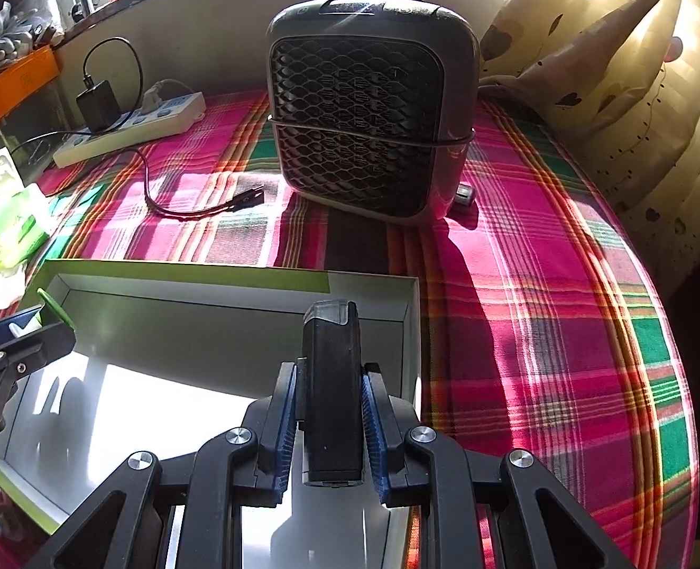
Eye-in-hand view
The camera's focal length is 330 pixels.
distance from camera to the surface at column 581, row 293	6.8 in
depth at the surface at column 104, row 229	8.5 in
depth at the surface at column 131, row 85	15.8 in
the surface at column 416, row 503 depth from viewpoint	2.6 in
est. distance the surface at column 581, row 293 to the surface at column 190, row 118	16.7 in
